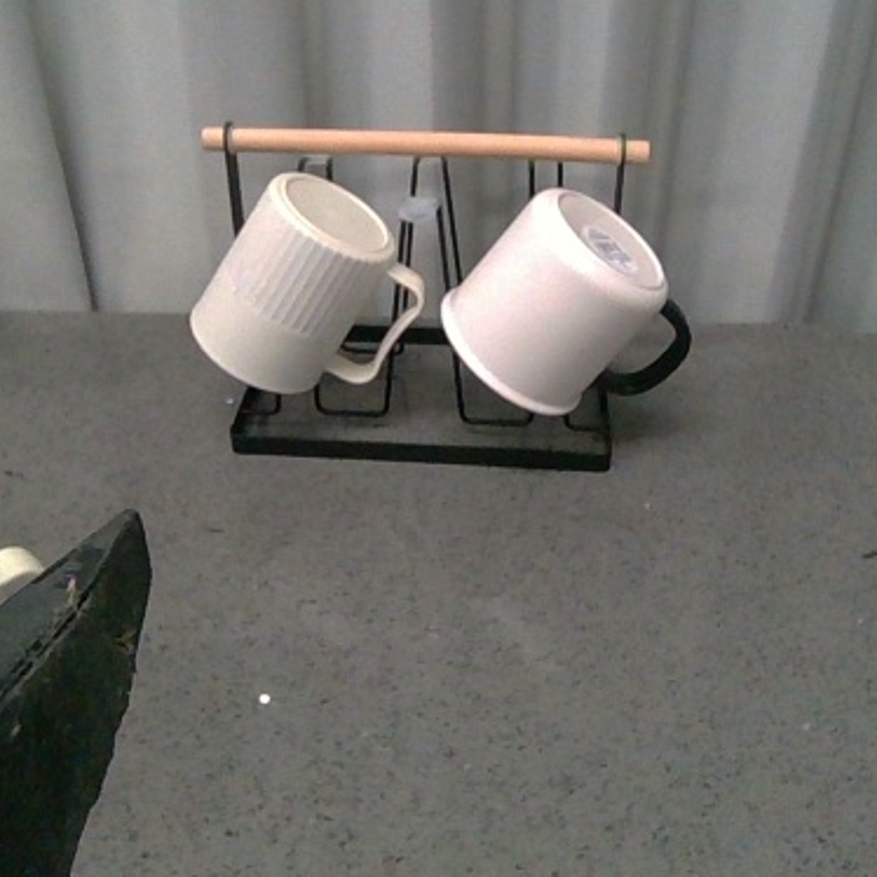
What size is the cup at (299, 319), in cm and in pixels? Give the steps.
Actual size ≈ 11.6 cm
Edges: (257, 388), (370, 207)
Size in the image = √((370 − 257)² + (388 − 207)²) = 213 px
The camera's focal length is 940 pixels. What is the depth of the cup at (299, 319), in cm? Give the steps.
Distance from the camera = focal length × actual size ÷ size in the image = 940 × 11.6 ÷ 213 = 51.2 cm
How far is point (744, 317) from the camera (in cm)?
70.2
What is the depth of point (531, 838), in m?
0.353
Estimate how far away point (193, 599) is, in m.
0.457
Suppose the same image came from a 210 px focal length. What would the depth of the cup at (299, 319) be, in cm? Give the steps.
Distance from the camera = focal length × actual size ÷ size in the image = 210 × 11.6 ÷ 213 = 11.4 cm
